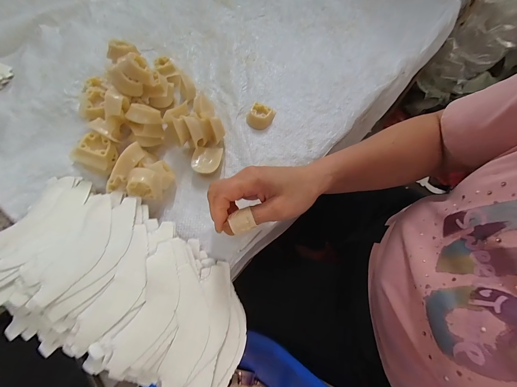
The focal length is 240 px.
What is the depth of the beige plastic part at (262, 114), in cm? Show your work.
Edges: (266, 105), (254, 129)
Real span ≈ 4.1 cm
Apparent span = √((266 − 254)² + (129 − 105)²) = 27 px
Distance from the camera = focal length × real span ÷ apparent span = 240 × 4.1 ÷ 27 = 36.4 cm
